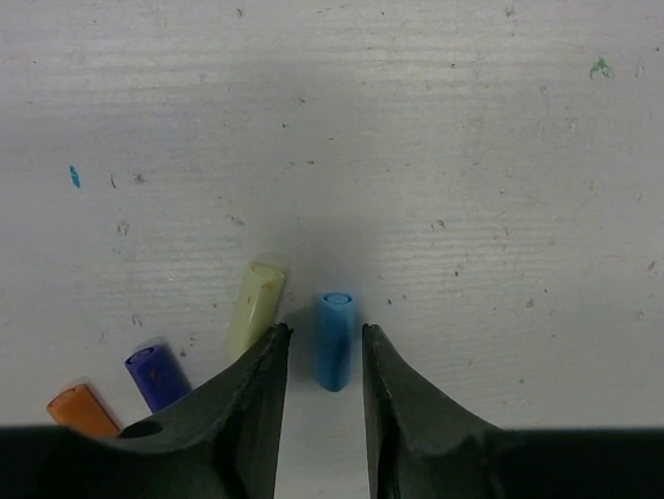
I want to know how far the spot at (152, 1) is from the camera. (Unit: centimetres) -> 13 centimetres.
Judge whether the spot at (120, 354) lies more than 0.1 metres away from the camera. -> Yes.
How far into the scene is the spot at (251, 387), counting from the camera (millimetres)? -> 97 millimetres.
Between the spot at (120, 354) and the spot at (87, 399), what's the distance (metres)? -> 0.02 metres.
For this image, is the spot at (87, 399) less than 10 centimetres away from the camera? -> No.
